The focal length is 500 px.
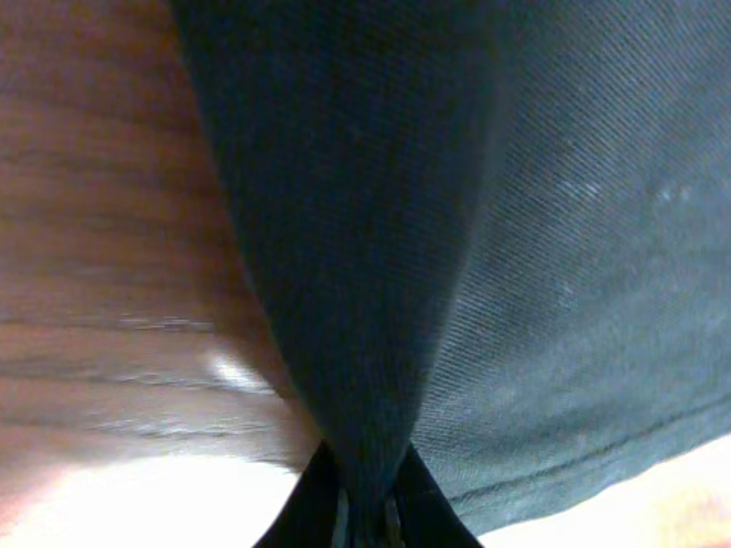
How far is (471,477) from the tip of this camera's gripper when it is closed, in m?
0.03

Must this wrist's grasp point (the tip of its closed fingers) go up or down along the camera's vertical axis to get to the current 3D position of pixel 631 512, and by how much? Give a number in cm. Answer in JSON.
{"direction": "down", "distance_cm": 4.2}

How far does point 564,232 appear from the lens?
9.2 centimetres

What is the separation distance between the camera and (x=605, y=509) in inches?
5.82

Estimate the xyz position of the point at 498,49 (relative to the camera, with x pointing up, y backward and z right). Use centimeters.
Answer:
(3.3, -7.2, 1.9)

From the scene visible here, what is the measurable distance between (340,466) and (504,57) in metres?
0.07

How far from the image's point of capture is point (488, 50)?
7.1 centimetres

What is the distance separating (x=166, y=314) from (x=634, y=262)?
3.58 inches

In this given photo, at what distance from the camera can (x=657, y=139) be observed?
0.09 m

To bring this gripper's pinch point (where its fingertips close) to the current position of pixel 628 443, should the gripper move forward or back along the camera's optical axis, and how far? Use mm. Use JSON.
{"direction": "forward", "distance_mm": 39}

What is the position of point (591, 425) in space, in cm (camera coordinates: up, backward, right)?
(-3.8, -12.2, 5.6)

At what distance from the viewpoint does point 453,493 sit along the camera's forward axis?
0.11m

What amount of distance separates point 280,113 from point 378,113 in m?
0.01

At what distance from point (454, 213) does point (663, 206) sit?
5.1 centimetres

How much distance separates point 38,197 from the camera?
0.194 ft

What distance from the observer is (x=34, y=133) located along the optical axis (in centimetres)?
5.6

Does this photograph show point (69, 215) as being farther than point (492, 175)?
No

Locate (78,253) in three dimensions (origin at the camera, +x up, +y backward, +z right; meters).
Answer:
(0.003, -0.063, -0.037)

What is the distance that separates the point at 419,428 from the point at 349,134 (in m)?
0.06

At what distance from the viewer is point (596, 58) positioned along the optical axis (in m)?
0.08

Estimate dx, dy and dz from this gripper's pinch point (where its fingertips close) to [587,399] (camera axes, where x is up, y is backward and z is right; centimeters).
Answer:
(0.4, -2.0, 5.3)

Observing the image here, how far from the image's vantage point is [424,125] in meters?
0.07

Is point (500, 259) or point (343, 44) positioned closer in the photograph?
point (343, 44)

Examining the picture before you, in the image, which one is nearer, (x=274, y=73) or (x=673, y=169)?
(x=274, y=73)
